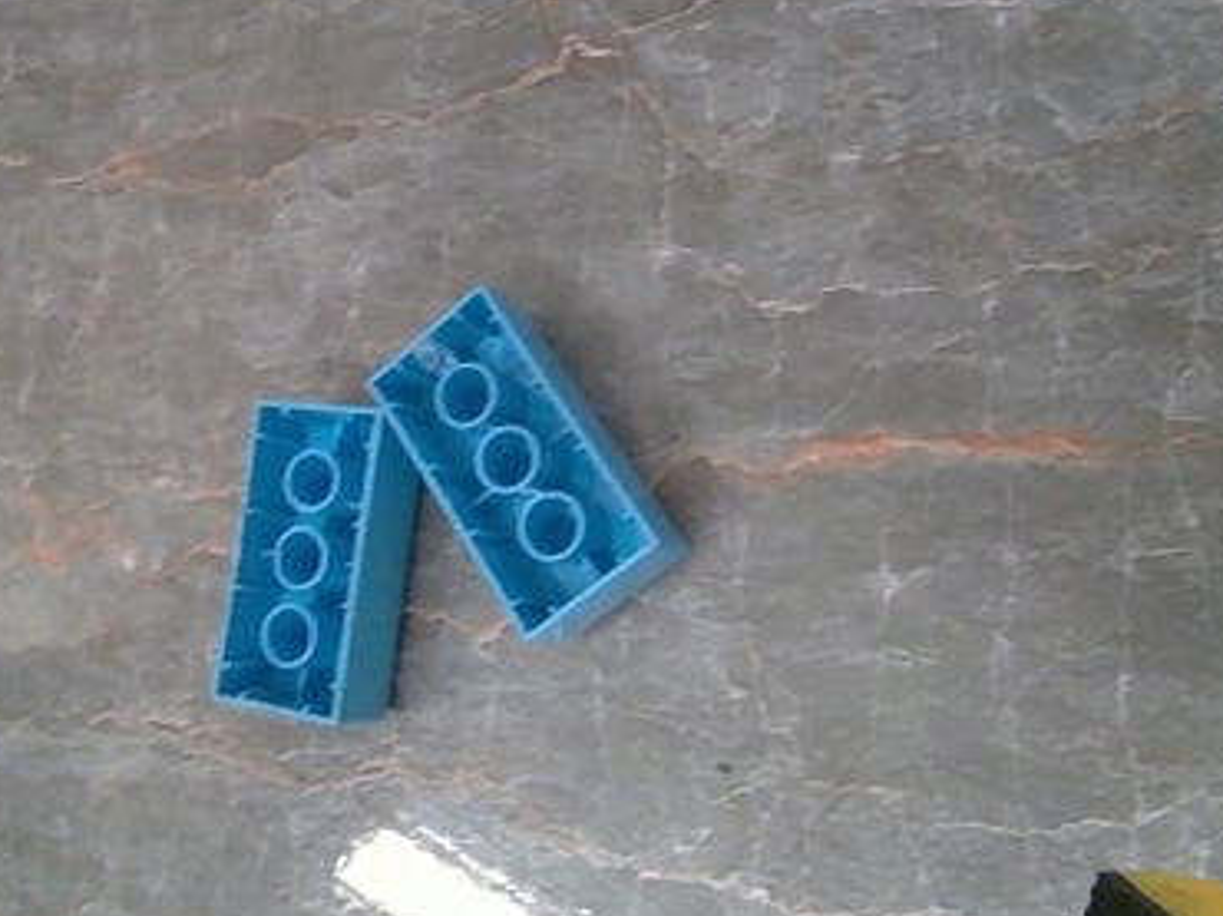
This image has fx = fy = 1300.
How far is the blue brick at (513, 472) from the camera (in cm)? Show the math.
True span ≈ 3.4 cm
Edges: (449, 517), (593, 416)
Apparent span = √((593 − 449)² + (517 − 416)²) = 176 px
Distance from the camera = focal length × true span ÷ apparent span = 1300 × 3.4 ÷ 176 = 25.1 cm
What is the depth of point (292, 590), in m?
0.27
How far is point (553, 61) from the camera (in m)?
0.28
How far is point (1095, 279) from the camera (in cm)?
22.6
